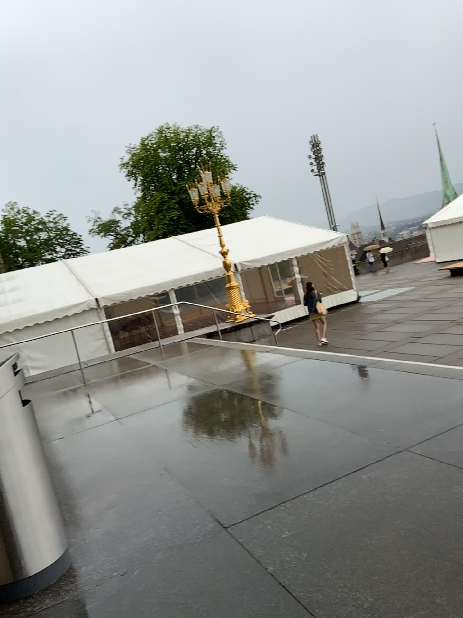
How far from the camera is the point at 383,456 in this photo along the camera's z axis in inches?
138

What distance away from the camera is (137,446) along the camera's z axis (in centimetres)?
472

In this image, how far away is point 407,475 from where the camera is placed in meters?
3.15

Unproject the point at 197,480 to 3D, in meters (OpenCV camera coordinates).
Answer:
(-0.25, 1.26, 3.76)

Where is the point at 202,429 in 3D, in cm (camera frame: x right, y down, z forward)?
(-28, 114, 480)

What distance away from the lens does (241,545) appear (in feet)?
9.16

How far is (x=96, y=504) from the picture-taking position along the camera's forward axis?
3695mm

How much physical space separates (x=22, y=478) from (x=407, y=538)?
6.58 ft

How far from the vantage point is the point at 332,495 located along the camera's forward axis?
10.2 feet

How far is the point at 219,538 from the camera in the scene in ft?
9.59

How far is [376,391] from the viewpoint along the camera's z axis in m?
4.98

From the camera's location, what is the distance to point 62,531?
3.29 meters

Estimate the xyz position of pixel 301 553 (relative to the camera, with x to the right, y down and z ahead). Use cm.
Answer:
(35, 123, 260)

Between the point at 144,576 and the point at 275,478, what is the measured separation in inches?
45.0
